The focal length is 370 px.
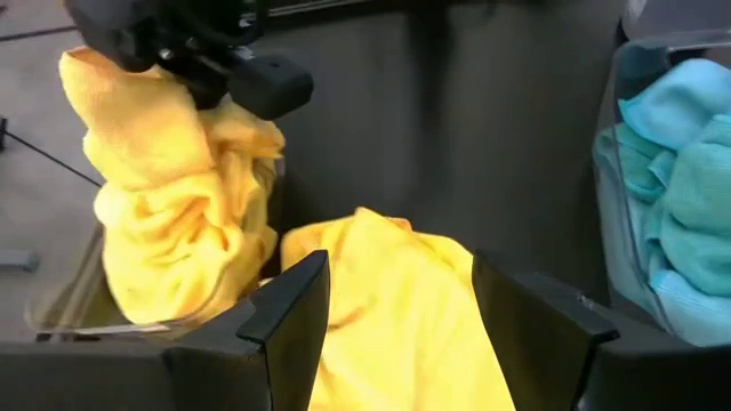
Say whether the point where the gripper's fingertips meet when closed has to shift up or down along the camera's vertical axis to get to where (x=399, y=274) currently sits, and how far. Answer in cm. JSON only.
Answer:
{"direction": "down", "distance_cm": 3.7}

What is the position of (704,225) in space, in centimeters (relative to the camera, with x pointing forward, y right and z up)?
(21.6, 19.8, -0.9)

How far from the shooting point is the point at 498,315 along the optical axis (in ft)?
0.29

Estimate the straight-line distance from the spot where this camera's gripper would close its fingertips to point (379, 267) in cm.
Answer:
21.9

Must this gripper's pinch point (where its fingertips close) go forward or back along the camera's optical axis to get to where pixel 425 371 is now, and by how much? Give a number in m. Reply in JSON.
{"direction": "forward", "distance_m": 0.170}

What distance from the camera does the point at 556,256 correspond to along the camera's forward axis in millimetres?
330

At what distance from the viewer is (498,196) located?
0.37 m

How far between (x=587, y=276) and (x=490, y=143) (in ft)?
0.56

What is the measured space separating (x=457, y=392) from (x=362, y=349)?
0.08 meters

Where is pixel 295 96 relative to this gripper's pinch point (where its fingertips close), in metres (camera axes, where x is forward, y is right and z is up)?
(0.156, -0.063, 0.100)

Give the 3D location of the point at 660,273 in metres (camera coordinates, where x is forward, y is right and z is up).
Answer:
(0.224, 0.179, -0.039)

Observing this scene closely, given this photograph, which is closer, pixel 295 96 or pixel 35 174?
pixel 295 96

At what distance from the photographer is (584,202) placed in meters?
0.35

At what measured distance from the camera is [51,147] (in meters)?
1.95

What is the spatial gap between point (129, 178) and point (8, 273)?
188.1 centimetres

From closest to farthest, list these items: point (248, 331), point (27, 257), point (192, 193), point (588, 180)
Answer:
point (248, 331)
point (192, 193)
point (588, 180)
point (27, 257)

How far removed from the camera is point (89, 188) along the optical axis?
173.4 centimetres

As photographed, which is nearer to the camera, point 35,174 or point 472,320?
point 472,320

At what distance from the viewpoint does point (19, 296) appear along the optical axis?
1.49 meters

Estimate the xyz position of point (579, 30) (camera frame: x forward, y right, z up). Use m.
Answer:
(0.468, 0.270, 0.229)

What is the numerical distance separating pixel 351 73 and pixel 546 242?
0.34m

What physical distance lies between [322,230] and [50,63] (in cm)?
305.6

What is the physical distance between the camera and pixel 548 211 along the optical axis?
1.161ft

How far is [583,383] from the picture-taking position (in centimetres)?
6.1

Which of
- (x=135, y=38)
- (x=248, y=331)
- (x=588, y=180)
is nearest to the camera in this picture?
(x=248, y=331)

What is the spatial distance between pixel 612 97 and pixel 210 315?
40.3 centimetres
